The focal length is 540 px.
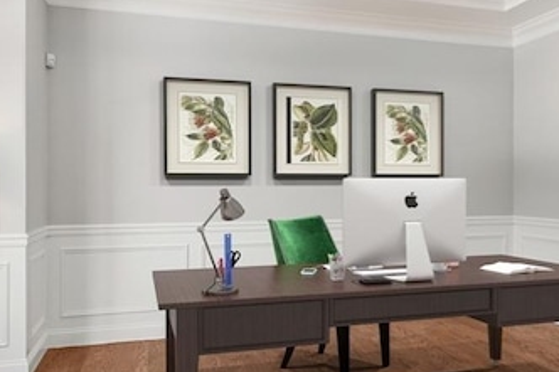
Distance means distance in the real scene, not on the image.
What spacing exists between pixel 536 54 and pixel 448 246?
9.65 feet

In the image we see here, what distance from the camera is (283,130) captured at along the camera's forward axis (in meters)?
4.30

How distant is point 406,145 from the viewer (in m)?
4.61

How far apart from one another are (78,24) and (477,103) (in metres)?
3.41

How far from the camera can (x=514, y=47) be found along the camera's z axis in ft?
16.2

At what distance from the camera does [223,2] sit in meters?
4.15

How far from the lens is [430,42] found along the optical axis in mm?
4731

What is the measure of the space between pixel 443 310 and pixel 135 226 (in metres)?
2.46

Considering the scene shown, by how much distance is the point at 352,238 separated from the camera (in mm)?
2403

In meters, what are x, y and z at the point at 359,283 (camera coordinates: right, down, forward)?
(0.36, 0.43, 2.39)

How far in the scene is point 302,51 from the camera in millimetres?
4408

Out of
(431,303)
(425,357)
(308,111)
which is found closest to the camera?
(431,303)

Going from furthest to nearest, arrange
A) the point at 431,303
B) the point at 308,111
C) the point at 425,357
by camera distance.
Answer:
the point at 308,111, the point at 425,357, the point at 431,303

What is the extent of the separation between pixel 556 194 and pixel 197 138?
2975 mm

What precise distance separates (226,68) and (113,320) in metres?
2.08

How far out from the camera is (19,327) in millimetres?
3242

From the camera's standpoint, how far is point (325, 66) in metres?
4.47

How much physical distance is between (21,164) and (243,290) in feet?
5.76

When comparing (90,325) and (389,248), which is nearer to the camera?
(389,248)

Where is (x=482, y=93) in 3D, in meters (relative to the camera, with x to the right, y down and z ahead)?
(1.86, -0.85, 4.87)

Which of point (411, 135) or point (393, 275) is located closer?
point (393, 275)

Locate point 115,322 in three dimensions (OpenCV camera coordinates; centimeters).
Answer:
(-120, 100, 401)

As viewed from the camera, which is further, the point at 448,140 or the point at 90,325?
the point at 448,140
